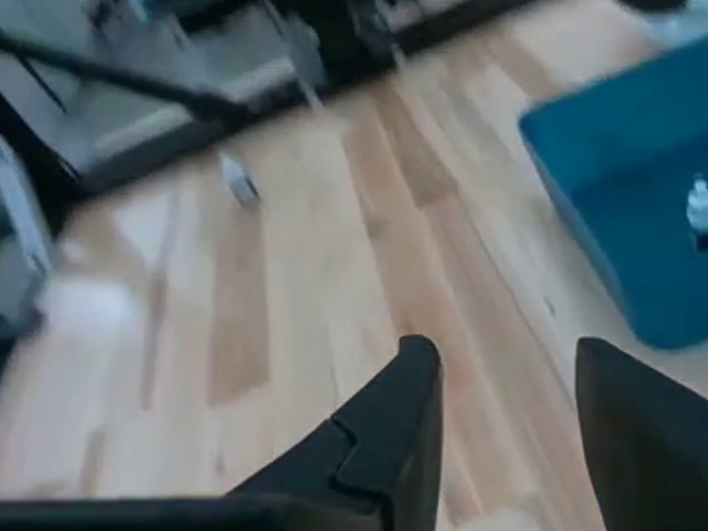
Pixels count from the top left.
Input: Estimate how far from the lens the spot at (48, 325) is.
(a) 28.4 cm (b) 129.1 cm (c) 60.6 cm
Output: c
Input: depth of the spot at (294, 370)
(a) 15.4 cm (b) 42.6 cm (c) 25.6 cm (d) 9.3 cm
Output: b
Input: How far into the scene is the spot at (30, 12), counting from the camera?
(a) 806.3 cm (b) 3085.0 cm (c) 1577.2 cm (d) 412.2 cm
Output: d
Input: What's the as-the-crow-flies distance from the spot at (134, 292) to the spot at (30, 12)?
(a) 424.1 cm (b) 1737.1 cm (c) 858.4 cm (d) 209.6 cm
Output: a
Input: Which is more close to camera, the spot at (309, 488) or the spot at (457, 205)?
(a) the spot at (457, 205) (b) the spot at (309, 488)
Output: b
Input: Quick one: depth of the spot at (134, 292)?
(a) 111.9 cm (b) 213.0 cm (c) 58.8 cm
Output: c
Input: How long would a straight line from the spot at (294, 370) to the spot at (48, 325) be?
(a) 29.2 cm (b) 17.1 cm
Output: a
